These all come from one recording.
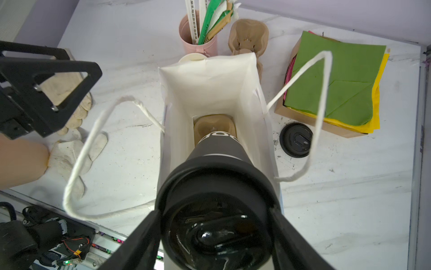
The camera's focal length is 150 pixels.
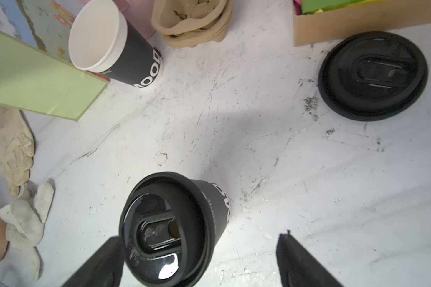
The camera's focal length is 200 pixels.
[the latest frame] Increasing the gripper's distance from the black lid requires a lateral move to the left.
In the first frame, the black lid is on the right.
